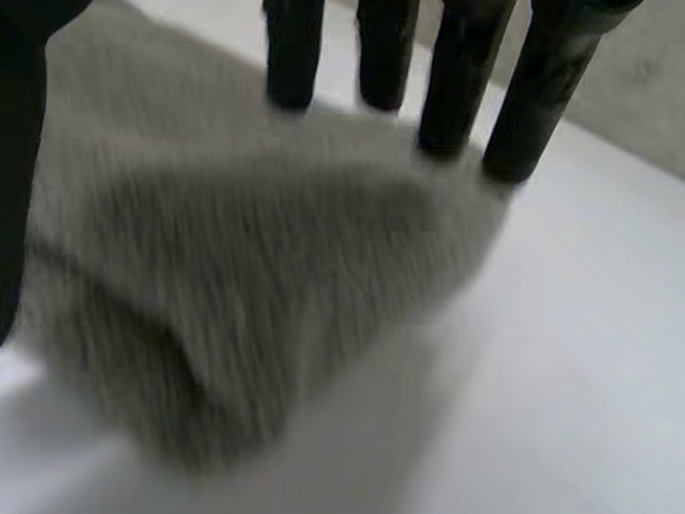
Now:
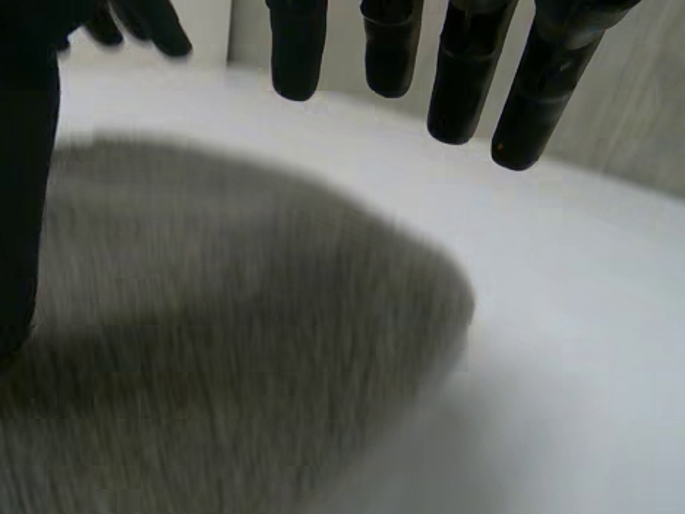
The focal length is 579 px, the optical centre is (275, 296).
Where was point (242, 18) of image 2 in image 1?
out of view
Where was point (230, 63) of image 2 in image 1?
out of view
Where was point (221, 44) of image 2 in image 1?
out of view
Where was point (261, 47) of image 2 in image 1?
out of view
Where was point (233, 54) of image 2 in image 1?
out of view
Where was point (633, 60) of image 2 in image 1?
out of view
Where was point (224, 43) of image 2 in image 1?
out of view
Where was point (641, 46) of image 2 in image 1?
out of view
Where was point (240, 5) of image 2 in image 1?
out of view
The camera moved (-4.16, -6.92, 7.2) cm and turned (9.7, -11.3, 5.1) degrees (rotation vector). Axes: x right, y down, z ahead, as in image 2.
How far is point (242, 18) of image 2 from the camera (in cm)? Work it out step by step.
Match in image 1: out of view, so can't triangulate
Depth: about 86.9 cm
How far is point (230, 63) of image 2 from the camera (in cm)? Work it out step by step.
Match in image 1: out of view, so can't triangulate
Depth: about 89.3 cm
